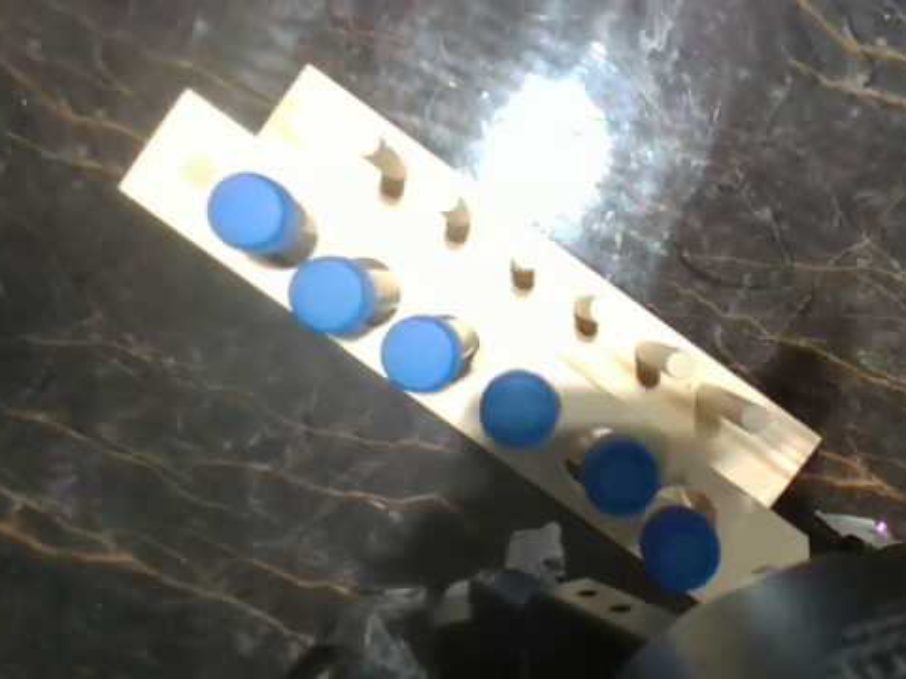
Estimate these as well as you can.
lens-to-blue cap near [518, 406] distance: 22.3 centimeters
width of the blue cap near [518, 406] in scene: 2.1 centimeters
